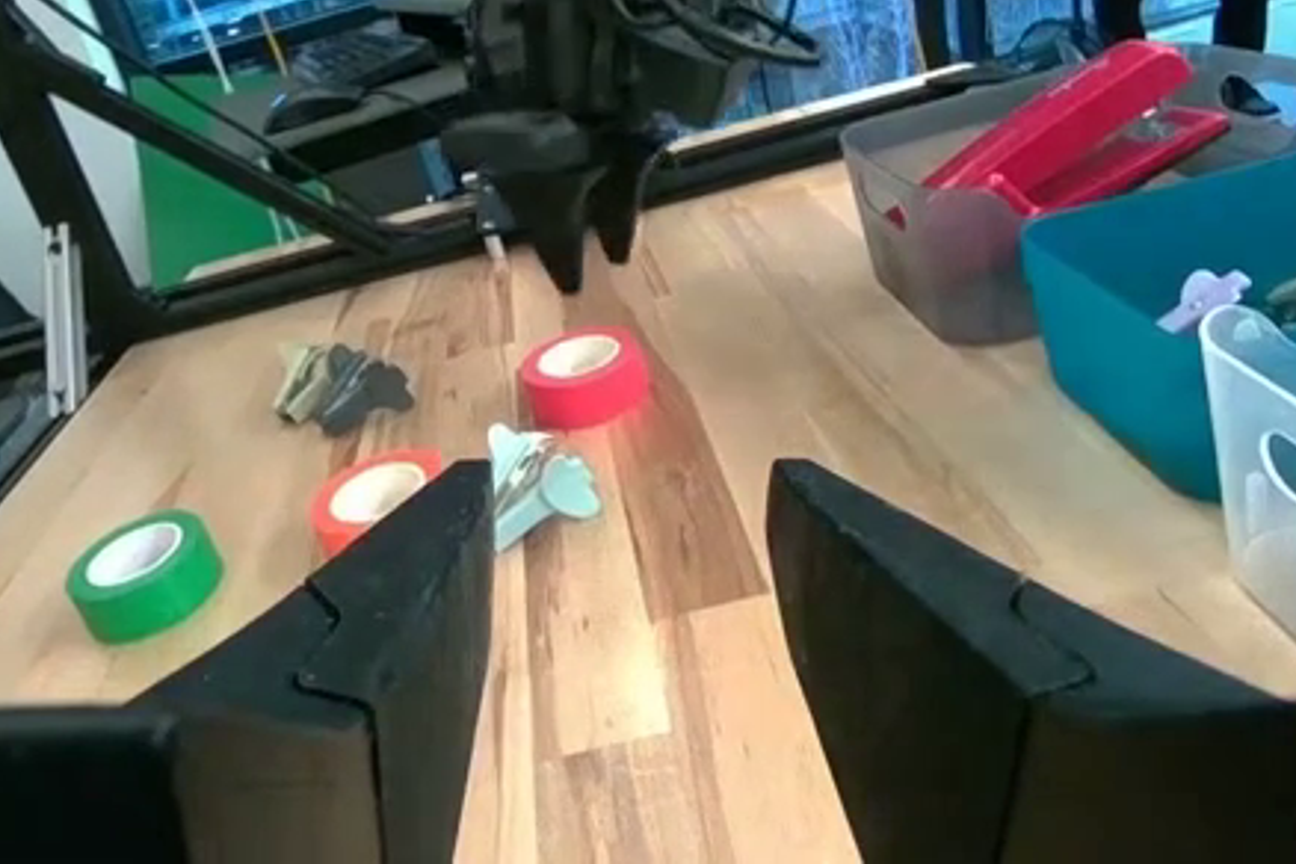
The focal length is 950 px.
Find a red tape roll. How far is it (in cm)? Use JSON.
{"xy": [584, 371], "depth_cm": 48.6}
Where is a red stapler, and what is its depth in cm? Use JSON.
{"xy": [1090, 140], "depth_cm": 47.5}
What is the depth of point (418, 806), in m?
0.070
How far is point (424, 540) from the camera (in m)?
0.082
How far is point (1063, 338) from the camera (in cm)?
37.9
